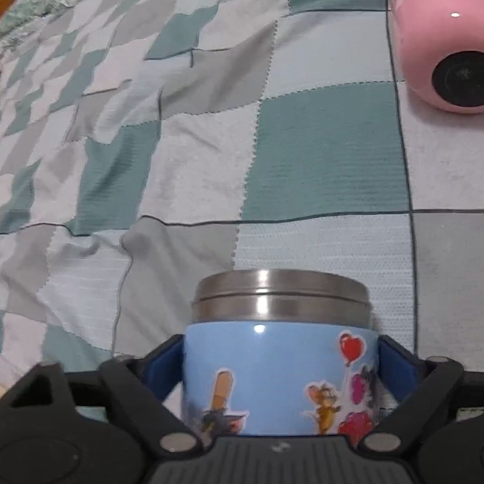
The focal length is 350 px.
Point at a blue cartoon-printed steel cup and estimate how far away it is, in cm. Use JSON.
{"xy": [282, 345], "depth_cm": 10.1}
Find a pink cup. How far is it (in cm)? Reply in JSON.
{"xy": [461, 48], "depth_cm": 14.0}
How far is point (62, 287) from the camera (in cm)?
24.7
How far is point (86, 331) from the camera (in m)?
0.227
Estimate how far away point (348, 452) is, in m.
0.054
